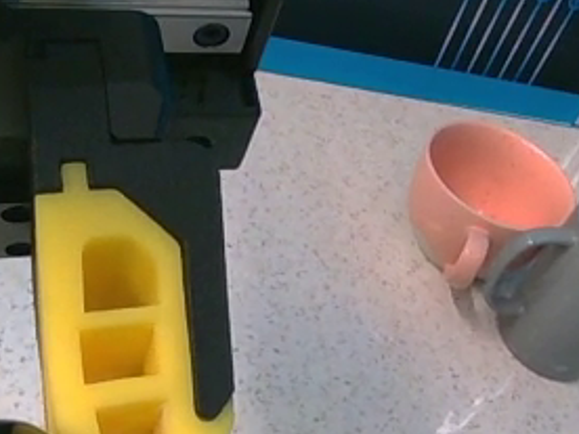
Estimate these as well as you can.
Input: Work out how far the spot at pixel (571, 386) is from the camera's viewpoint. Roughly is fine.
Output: Approx. 0.57m
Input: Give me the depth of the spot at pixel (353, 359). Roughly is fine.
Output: Approx. 0.53m
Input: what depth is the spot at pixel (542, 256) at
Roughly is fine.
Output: Approx. 0.53m
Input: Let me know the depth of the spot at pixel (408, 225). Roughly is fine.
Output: Approx. 0.65m
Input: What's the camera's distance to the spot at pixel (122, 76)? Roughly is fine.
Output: Approx. 0.12m
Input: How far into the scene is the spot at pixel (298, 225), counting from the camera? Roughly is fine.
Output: Approx. 0.61m
